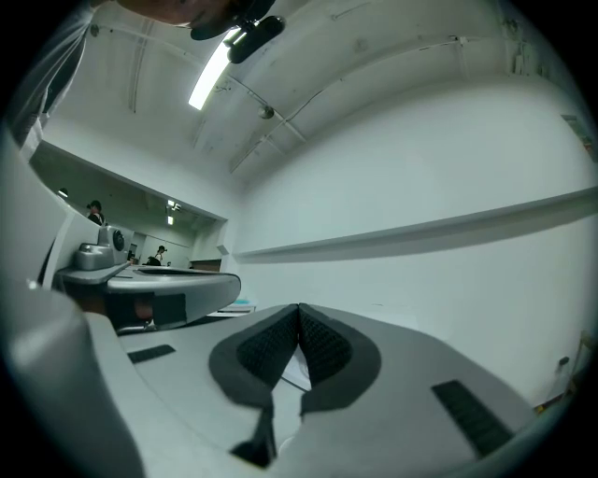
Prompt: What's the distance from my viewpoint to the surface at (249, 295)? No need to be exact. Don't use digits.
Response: one hundred seventy-nine centimetres

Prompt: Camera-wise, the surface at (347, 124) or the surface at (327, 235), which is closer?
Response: the surface at (327, 235)

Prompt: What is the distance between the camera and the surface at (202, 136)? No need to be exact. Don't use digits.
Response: one hundred sixty-five centimetres

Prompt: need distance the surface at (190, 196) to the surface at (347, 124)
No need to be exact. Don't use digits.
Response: two hundred thirty-nine centimetres

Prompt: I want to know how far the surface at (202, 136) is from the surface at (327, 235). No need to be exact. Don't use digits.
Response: two hundred thirty-nine centimetres

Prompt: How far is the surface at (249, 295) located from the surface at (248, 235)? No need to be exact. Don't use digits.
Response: eighty-four centimetres

